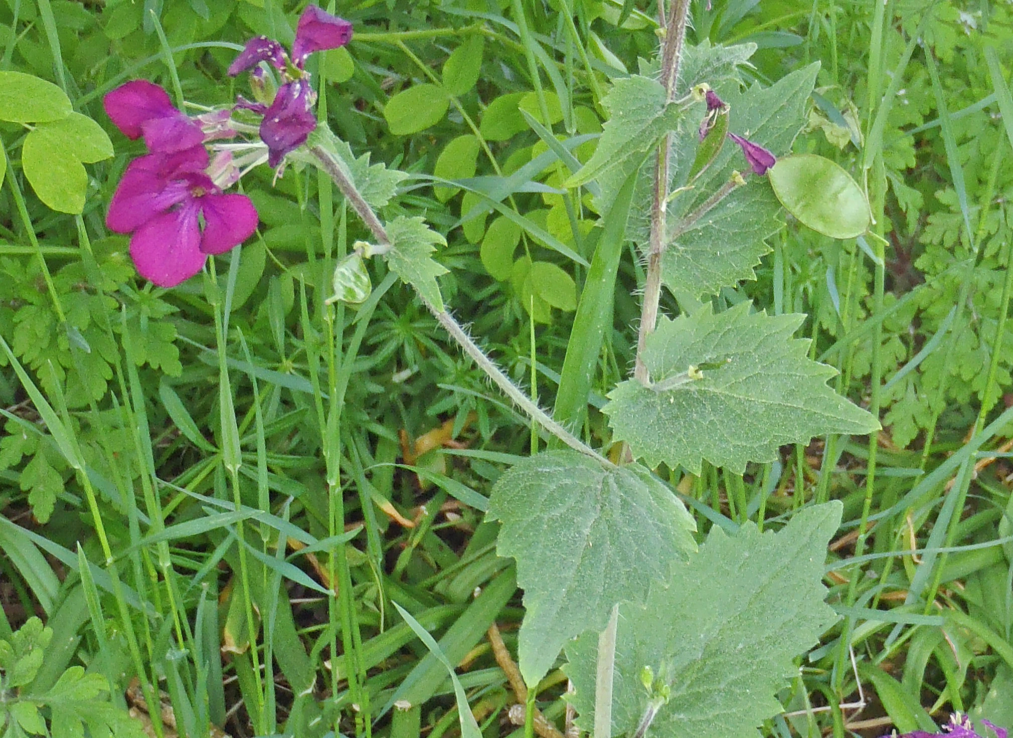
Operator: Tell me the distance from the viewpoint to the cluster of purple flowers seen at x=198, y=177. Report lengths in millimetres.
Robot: 240 mm
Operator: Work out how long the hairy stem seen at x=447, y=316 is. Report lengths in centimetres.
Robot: 9 cm
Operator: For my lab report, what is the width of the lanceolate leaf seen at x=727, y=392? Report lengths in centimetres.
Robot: 3 cm
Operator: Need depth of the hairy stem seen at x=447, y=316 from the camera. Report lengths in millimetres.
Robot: 267 mm
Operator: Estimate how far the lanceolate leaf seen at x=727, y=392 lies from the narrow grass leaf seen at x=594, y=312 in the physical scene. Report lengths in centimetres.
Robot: 4 cm
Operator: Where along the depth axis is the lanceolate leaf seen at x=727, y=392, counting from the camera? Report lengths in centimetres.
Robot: 28 cm
